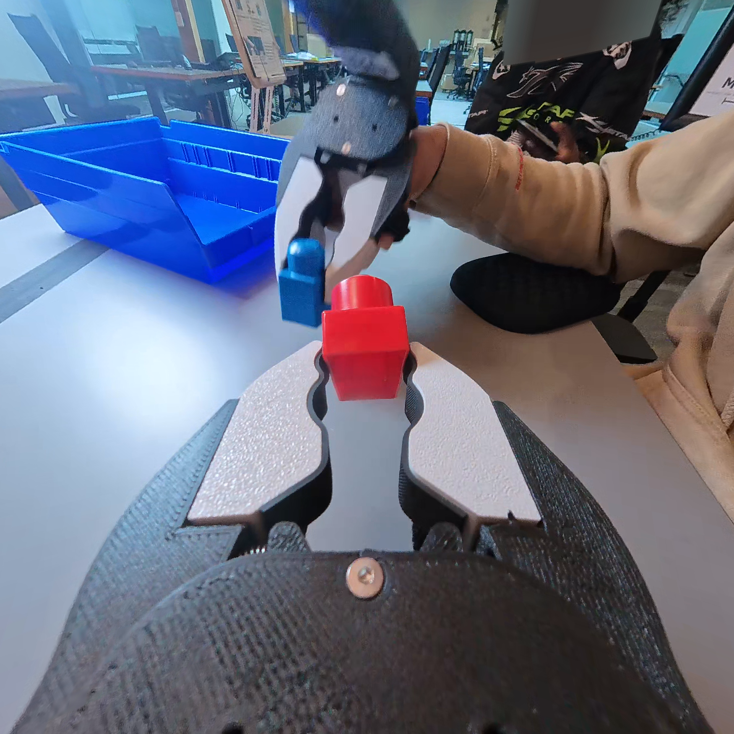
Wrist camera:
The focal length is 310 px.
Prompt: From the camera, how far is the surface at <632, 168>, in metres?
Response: 0.287

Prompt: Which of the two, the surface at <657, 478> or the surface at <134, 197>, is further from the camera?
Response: surface at <134, 197>

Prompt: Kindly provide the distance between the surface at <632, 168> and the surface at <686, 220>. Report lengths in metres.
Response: 0.069

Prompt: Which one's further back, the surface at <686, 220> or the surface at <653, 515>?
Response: surface at <686, 220>

